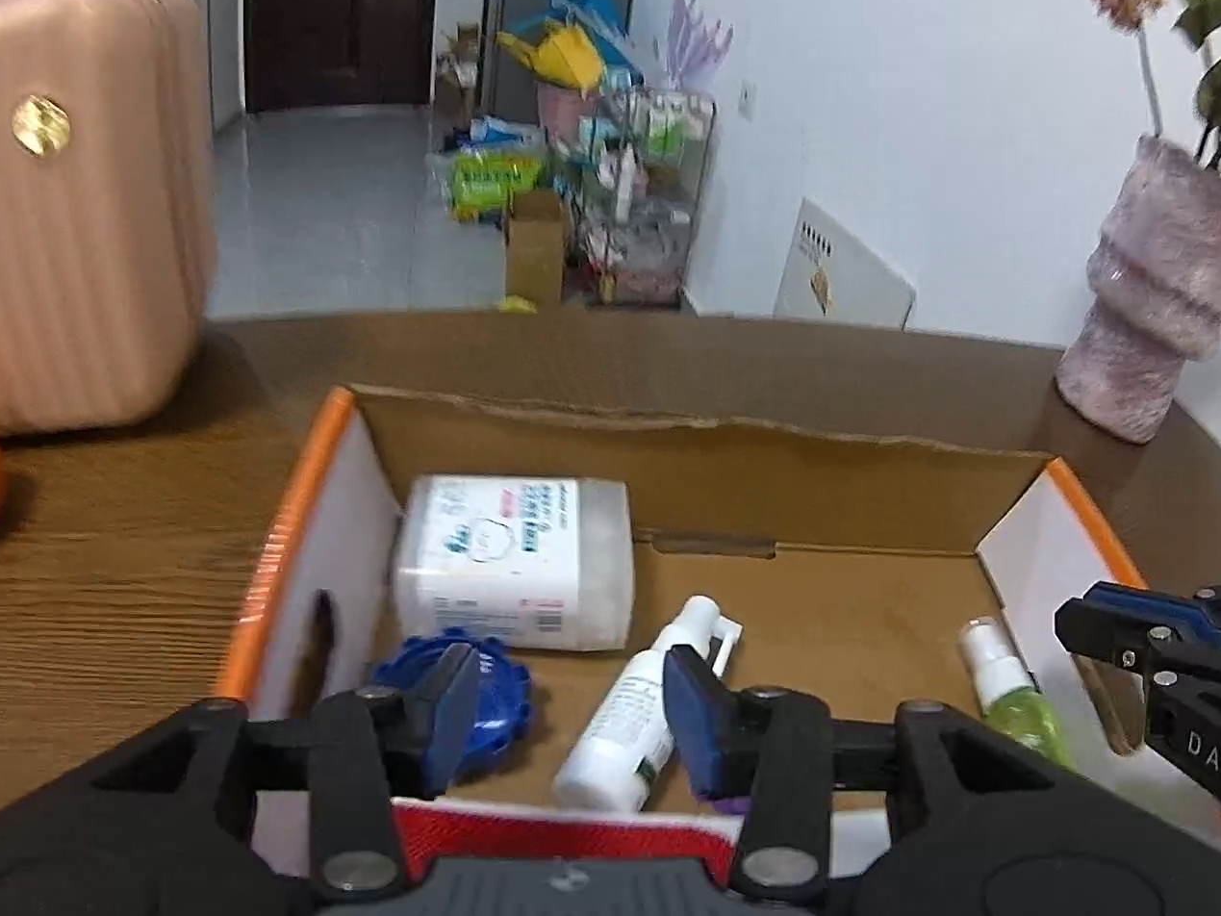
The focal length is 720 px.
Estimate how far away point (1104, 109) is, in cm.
60.3
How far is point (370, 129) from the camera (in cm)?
349.4
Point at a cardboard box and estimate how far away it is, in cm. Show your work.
Position in the image: (536, 220)
Edges: (506, 249), (565, 250)
Size in pixels = sqrt((565 - 506)^2 + (250 - 249)^2) = 59 px
Actual size: about 16.6 cm
Depth = focal length * actual size / size in pixels = 720 * 16.6 / 59 = 202.6 cm
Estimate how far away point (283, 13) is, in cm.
330.1
